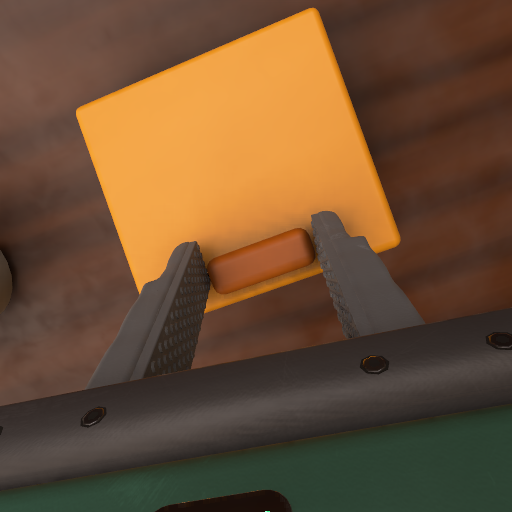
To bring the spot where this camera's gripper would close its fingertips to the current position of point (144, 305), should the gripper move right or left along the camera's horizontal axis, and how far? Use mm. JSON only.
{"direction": "left", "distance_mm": 38}

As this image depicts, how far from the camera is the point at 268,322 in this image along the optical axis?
33.4 cm

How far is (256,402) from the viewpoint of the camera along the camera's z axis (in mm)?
65

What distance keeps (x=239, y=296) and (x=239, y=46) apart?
0.119 metres

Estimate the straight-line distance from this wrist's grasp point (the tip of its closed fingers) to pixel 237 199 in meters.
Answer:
0.027

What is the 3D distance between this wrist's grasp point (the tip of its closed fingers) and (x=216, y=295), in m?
0.031

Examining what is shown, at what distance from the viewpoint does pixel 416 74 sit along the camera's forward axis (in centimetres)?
25.8

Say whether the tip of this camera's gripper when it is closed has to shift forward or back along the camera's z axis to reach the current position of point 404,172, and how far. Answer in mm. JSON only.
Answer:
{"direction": "forward", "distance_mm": 99}

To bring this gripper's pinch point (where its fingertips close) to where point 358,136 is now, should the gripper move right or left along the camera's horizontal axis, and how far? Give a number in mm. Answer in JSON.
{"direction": "right", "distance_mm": 46}

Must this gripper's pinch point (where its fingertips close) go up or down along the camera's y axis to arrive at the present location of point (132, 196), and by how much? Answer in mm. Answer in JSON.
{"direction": "up", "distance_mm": 27}

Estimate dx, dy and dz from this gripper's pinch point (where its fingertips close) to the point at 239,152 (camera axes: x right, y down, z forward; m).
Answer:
(-0.009, -0.047, 0.005)

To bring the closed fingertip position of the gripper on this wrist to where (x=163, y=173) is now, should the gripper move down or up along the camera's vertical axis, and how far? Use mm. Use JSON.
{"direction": "up", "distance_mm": 38}

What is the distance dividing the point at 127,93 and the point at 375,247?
0.142 meters

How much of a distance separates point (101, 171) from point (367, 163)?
0.130 m

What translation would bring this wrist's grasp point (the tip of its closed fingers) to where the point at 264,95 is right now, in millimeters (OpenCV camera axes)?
(3, -74, 3)

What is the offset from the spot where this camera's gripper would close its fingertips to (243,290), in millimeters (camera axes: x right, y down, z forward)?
(-7, 19, 7)

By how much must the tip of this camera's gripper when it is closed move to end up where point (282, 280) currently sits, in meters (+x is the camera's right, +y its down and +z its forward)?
(0.011, 0.014, 0.005)

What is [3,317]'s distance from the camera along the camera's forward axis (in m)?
0.322

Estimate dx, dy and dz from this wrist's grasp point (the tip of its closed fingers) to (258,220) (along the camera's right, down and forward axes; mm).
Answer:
(0, -15, 5)

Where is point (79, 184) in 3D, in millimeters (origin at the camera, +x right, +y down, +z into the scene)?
(-124, -50, 280)
